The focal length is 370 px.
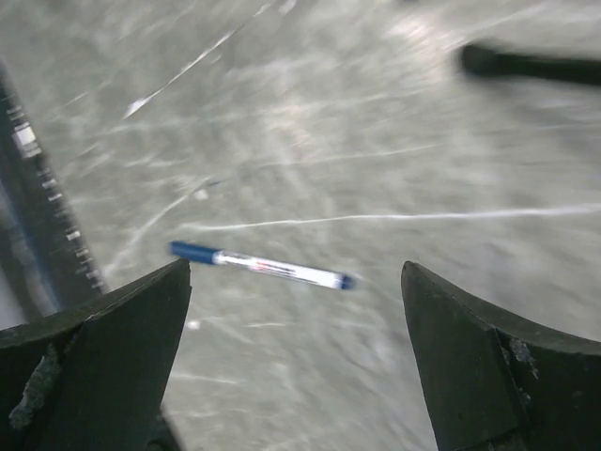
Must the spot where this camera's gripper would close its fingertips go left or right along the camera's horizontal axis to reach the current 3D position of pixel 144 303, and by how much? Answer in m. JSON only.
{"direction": "left", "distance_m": 0.044}

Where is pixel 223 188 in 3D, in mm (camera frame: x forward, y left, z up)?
(270, 62, 26)

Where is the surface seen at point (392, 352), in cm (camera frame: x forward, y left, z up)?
(24.7, -5.7, -8.7)

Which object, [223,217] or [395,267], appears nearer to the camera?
[395,267]

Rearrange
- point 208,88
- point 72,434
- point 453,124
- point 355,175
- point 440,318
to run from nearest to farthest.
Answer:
1. point 72,434
2. point 440,318
3. point 453,124
4. point 355,175
5. point 208,88

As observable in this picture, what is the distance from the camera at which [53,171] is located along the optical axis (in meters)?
0.325

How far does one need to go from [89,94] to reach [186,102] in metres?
0.095

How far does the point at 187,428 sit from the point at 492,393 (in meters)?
0.317

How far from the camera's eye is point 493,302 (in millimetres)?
221

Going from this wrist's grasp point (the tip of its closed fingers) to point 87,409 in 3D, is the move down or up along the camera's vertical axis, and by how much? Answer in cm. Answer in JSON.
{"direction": "down", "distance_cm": 2.4}

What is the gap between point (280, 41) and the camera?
0.784 ft

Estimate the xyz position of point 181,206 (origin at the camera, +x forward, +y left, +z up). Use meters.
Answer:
(0.285, 0.097, 0.014)

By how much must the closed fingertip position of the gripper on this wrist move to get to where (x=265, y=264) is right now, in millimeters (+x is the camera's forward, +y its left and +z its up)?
(119, 25, -11)

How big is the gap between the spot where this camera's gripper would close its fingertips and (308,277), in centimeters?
11.1

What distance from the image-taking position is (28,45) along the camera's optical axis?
31.1 cm

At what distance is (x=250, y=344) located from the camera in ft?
0.930

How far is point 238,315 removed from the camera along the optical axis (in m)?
0.283

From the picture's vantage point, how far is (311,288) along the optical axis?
259 mm

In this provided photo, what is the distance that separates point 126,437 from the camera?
0.328 ft

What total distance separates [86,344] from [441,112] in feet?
0.675

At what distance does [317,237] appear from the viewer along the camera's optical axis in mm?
252

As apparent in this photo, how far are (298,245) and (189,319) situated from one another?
11.7cm

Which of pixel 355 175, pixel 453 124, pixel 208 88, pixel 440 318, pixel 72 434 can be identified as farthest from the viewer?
pixel 208 88

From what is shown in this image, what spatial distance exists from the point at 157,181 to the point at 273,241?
107 millimetres

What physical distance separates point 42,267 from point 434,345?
37.0 cm

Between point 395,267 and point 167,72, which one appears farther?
point 167,72

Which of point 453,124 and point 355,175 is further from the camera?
point 355,175
